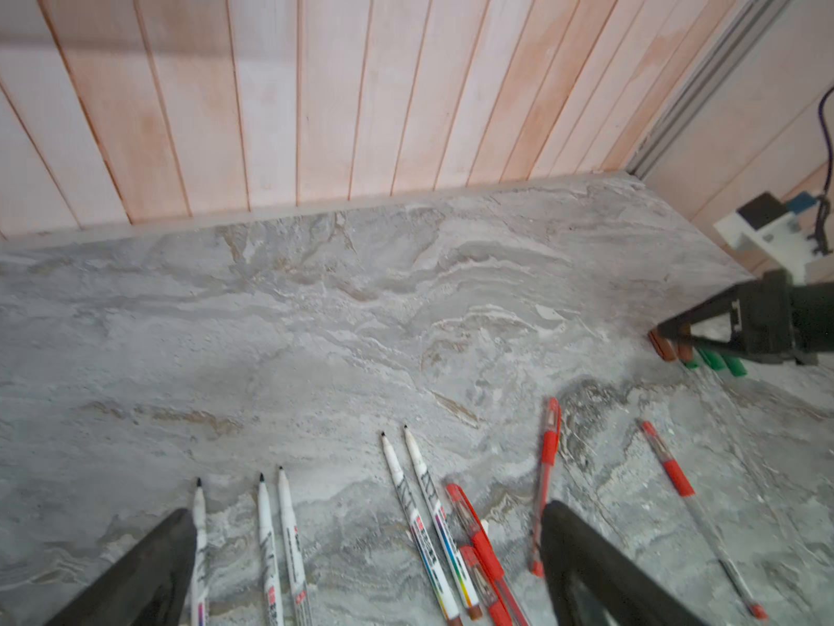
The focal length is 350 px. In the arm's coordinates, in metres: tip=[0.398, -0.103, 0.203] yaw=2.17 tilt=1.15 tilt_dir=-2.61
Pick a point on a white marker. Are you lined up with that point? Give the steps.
White marker: pixel (295, 562)
Going straight down, the gripper lands at: (328, 580)
Gap right in the picture ≈ -0.023 m
Gap up in the picture ≈ 0.009 m
Picture right, in the arm's axes = (cos(yaw), sin(yaw)) = (cos(2.17), sin(2.17)) = (-0.564, 0.826)
Picture up, in the arm's axes = (-sin(yaw), cos(yaw)) = (-0.826, -0.564)
Move = gap right × picture right + gap up × picture up = -0.023 × (-0.564, 0.826) + 0.009 × (-0.826, -0.564) = (0.006, -0.024) m
Goal = tip + move = (0.398, -0.103) + (0.006, -0.024) = (0.404, -0.127) m
Length of the move = √(0.006² + (-0.024)²) = 0.025 m
Lined up (within 0.02 m)? 0.025 ≥ 0.02, so no
